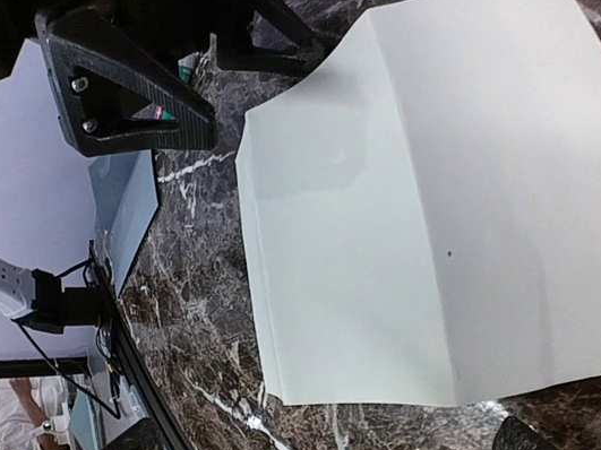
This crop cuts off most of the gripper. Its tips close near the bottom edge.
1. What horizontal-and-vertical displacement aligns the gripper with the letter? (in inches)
1.7 to the right, 1.9 up
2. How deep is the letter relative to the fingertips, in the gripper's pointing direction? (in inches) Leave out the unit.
2.2
